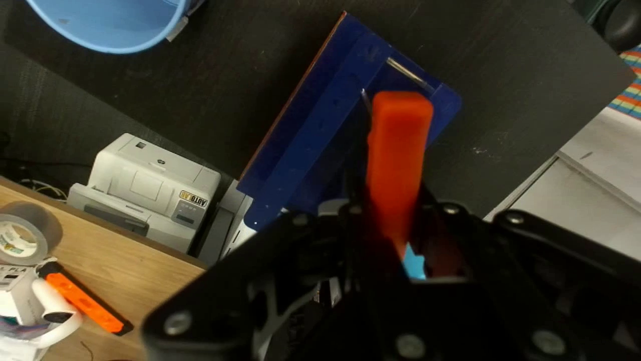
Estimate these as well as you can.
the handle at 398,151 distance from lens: 13 cm
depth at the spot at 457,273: 10 cm
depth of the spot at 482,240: 10 cm
